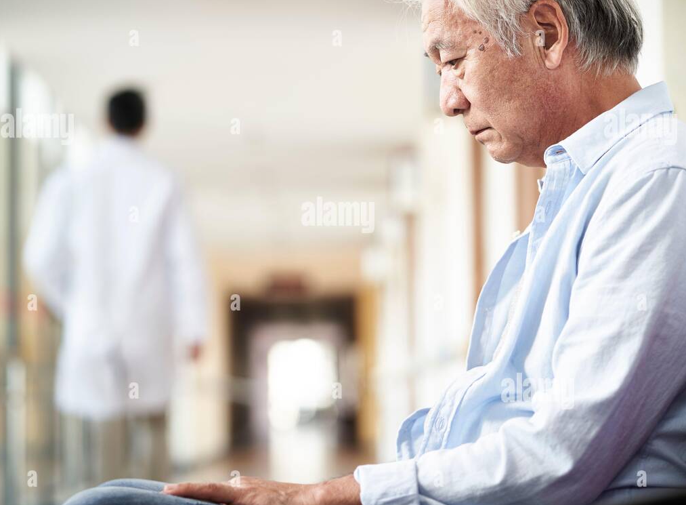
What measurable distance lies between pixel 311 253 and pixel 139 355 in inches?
458

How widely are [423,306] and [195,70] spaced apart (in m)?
2.41

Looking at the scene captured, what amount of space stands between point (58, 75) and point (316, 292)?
11.8 metres

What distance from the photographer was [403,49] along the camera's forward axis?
4710mm

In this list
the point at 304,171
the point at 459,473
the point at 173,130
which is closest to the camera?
the point at 459,473

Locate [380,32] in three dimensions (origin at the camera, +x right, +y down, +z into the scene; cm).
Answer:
(17, -101, 428)

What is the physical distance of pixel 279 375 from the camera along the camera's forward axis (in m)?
20.0

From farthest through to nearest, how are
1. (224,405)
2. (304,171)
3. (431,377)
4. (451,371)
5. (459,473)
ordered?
(224,405), (304,171), (431,377), (451,371), (459,473)

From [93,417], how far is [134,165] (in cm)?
93

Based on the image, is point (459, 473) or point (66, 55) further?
point (66, 55)

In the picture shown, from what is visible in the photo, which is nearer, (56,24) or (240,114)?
(56,24)

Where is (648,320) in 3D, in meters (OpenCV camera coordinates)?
(0.27, 0.06, 0.83)

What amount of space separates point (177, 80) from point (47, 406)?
85.4 inches

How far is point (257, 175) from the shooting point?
29.0ft

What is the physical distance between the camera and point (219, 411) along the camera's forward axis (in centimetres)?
1458

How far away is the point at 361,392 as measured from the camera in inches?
611

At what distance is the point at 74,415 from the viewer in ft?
17.2

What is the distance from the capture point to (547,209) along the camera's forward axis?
105 centimetres

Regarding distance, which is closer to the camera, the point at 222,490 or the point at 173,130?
the point at 222,490

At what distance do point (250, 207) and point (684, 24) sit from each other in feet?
31.1

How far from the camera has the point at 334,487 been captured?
2.91 ft

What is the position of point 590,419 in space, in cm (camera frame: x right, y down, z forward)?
(22, 15, 82)

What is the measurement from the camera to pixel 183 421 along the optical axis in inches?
421
